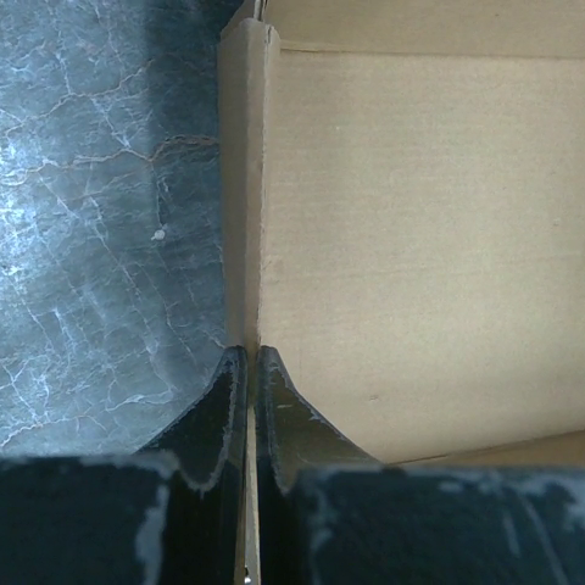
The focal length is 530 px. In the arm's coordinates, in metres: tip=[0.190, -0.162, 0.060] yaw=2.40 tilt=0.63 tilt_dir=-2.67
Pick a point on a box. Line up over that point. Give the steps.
Box: at (492, 152)
Spot straight below the gripper: (217, 303)
Offset right in the image ≈ 0.111 m
Offset up in the image ≈ 0.054 m
Image right, in the arm's axes = (cos(yaw), sin(yaw)) = (cos(2.40), sin(2.40)) = (-0.737, 0.675)
Image up, in the arm's axes = (-sin(yaw), cos(yaw)) = (-0.675, -0.737)
Move = offset right × image right + offset up × image up = 0.111 × (-0.737, 0.675) + 0.054 × (-0.675, -0.737) = (-0.118, 0.035) m
Goal = tip + move = (0.190, -0.162) + (-0.118, 0.035) = (0.072, -0.127) m
Distance to move = √((-0.118)² + 0.035²) = 0.123 m
Lined up already (within 0.02 m)? 0.123 ≥ 0.02, so no
